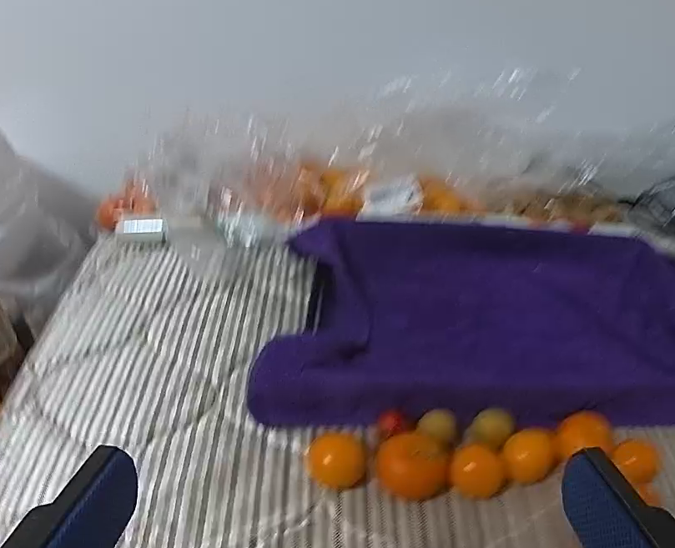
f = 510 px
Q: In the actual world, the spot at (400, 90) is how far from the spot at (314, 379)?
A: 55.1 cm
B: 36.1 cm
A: B
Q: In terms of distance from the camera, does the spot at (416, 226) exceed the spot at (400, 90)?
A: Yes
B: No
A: B
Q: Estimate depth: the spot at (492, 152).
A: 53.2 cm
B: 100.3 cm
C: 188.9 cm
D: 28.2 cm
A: A
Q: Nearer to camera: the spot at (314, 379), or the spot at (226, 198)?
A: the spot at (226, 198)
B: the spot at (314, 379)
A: B
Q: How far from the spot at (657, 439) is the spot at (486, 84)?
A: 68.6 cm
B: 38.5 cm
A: B
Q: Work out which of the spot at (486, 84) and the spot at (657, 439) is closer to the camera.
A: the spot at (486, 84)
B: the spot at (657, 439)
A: B
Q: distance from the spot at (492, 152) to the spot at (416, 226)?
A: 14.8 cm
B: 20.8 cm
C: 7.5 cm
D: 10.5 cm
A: A
